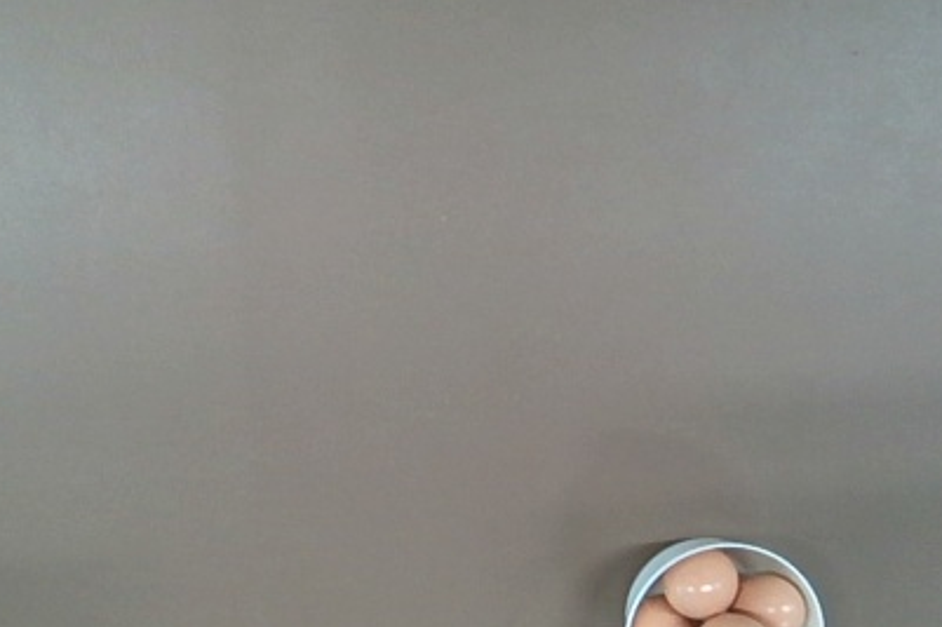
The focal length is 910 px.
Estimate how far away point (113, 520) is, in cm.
56.5
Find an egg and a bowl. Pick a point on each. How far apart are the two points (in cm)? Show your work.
Egg: pixel (703, 578), depth ≈ 52.9 cm
Bowl: pixel (755, 560), depth ≈ 55.3 cm
Offset across the image ≈ 4.0 cm
Depth offset = 55.3 - 52.9 = 2.4 cm
Straight-line distance = sqrt(offset across the image^2 + depth offset^2) = sqrt(4.0^2 + 2.4^2) = 4.7 cm
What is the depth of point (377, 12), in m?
0.533
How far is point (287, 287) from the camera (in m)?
0.550
